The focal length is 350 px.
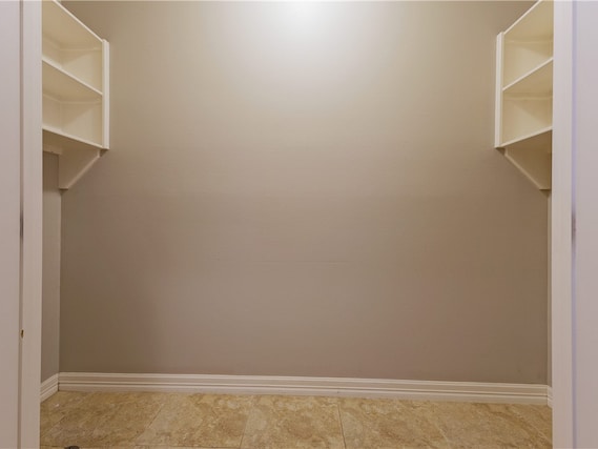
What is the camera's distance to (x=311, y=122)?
2.35 metres

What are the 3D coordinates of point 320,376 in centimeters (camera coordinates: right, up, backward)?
(14, -102, -234)

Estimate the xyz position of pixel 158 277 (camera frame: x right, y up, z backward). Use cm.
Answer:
(-97, -36, -239)

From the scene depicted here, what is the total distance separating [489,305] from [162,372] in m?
2.25

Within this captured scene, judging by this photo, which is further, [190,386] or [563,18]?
[190,386]

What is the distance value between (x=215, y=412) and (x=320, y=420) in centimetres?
63

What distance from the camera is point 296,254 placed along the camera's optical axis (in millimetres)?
2369

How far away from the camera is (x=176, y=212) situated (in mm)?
2384

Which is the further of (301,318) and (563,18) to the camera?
(301,318)

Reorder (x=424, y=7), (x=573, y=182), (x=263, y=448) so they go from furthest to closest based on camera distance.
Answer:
1. (x=424, y=7)
2. (x=263, y=448)
3. (x=573, y=182)

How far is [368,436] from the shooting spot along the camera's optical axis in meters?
1.92

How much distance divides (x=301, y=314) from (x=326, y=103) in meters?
1.44

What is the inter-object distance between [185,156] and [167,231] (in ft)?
1.75

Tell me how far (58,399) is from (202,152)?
73.9 inches

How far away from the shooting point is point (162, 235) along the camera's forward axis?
2388 mm

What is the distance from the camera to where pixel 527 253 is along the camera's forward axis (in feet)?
7.63

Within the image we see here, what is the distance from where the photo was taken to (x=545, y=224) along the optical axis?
233 centimetres

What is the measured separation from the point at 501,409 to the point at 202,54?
3.03 metres

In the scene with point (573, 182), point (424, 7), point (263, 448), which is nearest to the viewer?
point (573, 182)

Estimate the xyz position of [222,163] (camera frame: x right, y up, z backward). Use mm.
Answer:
(-525, 417, -2377)

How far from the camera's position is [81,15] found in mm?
2380

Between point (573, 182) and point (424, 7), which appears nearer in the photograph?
point (573, 182)

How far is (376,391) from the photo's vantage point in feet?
7.60
